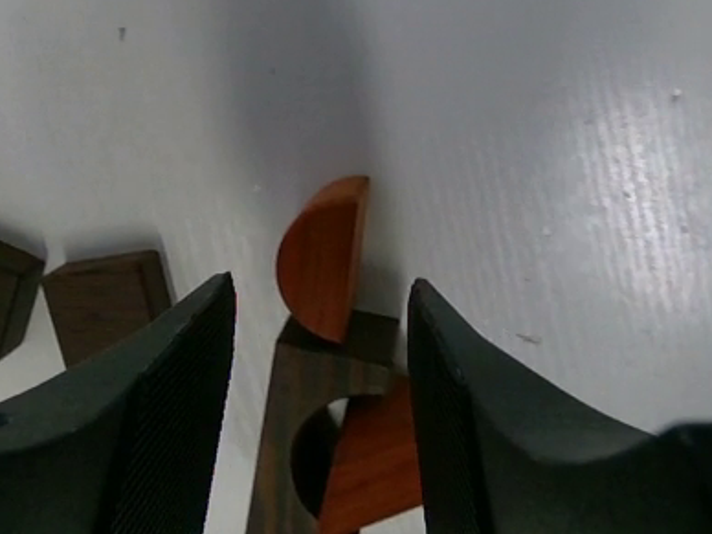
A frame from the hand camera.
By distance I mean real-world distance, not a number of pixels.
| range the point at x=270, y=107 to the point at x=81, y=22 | 5.6 cm. |
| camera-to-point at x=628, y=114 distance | 17.9 cm. |
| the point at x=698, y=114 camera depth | 17.7 cm. |
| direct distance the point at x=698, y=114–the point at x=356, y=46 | 8.7 cm. |
